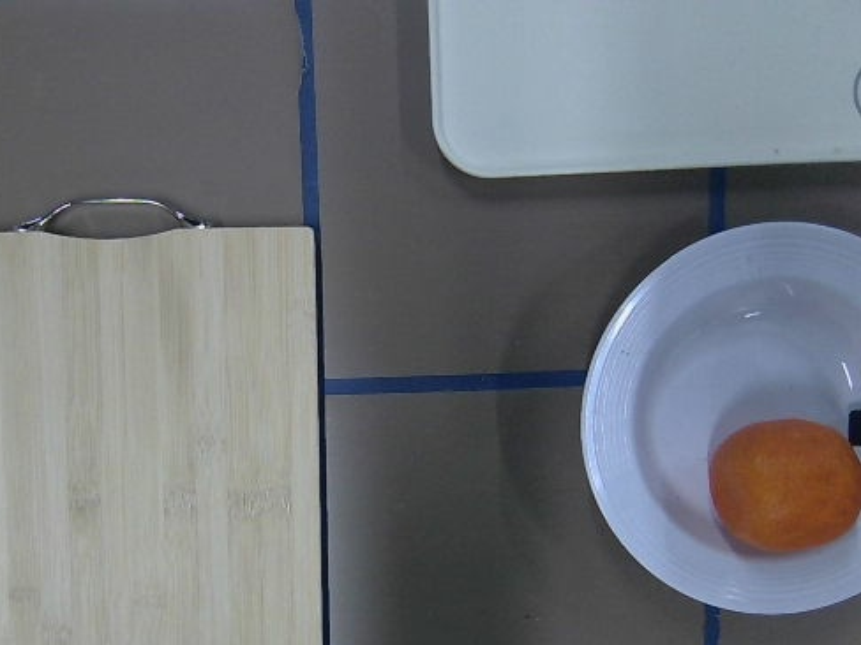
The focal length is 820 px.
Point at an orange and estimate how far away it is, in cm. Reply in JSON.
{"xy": [787, 476], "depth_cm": 43.1}
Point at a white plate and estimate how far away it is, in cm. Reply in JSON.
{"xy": [763, 325], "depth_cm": 48.1}
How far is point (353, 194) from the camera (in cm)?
48.7
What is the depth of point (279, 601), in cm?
49.9
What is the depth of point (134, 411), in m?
0.491
